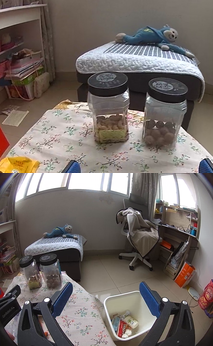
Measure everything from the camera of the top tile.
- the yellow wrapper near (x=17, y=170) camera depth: 31.7 cm
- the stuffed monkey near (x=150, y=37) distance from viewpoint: 85.5 cm
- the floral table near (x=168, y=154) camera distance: 33.0 cm
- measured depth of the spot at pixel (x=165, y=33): 84.2 cm
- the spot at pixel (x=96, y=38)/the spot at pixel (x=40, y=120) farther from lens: the spot at pixel (x=96, y=38)
